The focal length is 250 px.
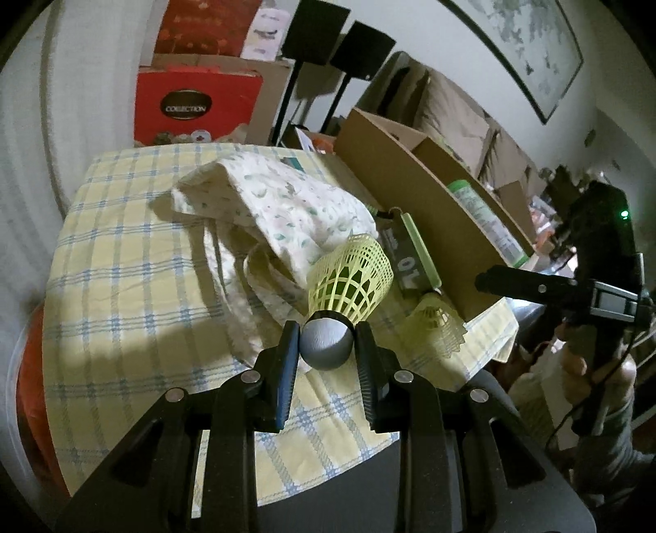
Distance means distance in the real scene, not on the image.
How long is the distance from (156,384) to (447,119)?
1.202 metres

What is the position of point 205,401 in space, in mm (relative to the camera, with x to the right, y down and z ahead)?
(-41, 46, 70)

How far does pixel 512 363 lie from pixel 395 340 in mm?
1318

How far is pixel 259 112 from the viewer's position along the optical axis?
0.585 m

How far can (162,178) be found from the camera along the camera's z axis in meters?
0.233

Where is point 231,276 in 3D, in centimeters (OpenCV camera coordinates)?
(-7.8, 0.9, 20.0)

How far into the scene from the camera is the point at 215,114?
0.463 m

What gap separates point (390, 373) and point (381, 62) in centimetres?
108.3

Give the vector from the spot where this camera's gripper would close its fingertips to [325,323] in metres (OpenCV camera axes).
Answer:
(0.000, -0.008, -0.015)

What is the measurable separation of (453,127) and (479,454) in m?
1.197

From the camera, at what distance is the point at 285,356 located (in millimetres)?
93

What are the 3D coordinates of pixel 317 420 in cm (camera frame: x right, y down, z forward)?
(-0.5, 10.8, 15.4)

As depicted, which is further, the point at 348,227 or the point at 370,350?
the point at 348,227

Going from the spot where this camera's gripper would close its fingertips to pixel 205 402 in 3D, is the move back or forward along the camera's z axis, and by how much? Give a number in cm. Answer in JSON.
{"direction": "back", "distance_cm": 6.1}

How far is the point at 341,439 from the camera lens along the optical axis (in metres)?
0.149

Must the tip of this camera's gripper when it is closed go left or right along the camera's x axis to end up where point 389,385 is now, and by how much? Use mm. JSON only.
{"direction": "right", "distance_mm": 23}

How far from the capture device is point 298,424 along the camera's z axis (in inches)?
5.79

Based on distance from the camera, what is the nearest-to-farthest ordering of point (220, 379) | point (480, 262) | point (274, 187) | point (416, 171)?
point (220, 379) → point (274, 187) → point (480, 262) → point (416, 171)

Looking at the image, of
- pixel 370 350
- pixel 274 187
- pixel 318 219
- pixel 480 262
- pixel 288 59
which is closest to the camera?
pixel 370 350

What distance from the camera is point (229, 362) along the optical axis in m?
0.159

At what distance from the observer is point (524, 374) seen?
0.674 meters

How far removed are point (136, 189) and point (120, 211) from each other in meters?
0.037

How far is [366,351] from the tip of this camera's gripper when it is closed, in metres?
0.035

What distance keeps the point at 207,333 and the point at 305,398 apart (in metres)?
0.084

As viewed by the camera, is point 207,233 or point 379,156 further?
point 379,156

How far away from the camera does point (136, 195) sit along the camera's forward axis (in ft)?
0.678

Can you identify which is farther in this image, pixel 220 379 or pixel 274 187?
pixel 274 187
